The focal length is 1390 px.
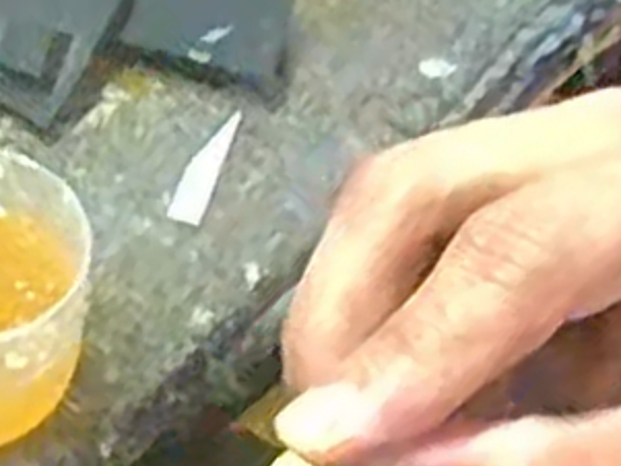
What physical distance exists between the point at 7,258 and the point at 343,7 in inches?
9.12

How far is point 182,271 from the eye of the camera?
21.14 inches

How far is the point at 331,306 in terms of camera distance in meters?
0.242

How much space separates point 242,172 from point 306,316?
327 millimetres

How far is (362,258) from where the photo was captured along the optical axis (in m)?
0.241

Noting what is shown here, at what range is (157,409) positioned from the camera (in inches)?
20.26

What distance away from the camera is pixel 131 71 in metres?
0.594

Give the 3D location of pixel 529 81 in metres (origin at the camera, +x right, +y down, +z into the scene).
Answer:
(0.094, -0.066, 0.643)

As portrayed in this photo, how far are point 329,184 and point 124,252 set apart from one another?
93 millimetres

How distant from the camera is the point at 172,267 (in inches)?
21.12

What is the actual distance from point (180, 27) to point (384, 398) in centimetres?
38.7

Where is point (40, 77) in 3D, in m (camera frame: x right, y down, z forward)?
(-0.106, -0.062, 0.546)

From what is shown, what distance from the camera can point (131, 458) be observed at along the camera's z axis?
50.9cm

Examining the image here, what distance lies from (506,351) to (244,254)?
1.076 ft

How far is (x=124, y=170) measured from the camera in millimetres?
559

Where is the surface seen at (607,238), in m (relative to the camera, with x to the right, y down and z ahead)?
(0.045, 0.001, 0.224)

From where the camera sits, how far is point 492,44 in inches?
24.90
